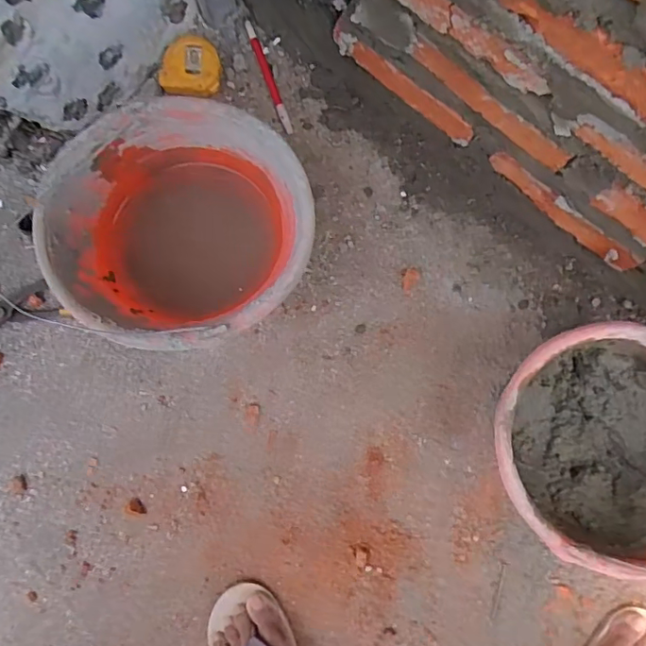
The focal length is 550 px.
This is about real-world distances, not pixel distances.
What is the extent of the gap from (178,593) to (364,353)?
37.2 cm

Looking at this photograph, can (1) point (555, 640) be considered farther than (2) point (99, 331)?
Yes

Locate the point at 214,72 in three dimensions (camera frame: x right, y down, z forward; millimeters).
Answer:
(-129, -298, 656)

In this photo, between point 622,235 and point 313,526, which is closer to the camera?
point 622,235

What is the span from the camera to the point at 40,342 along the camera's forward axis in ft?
2.224

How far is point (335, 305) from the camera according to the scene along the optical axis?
67.8cm

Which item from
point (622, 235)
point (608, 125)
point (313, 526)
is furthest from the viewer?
point (313, 526)

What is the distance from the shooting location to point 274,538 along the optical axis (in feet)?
2.198

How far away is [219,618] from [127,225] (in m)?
0.474

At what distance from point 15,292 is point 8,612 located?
15.22 inches

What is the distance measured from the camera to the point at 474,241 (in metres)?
0.681

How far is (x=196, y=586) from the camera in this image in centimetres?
67.6

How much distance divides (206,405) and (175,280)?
0.514 feet

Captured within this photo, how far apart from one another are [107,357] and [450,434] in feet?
1.414

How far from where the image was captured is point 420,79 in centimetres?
56.6

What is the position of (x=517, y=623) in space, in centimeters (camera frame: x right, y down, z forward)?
(23.9, 37.0, 67.8)

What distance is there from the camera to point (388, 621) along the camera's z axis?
2.217 ft

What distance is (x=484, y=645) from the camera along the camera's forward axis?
67.6cm

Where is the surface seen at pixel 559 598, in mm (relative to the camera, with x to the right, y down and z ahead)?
(291, 339, 678)

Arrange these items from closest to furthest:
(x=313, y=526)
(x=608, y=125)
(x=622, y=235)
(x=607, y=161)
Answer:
(x=608, y=125) < (x=607, y=161) < (x=622, y=235) < (x=313, y=526)

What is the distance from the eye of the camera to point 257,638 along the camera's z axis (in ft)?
2.100

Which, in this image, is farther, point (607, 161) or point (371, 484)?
point (371, 484)

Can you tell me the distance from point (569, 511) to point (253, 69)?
614 mm
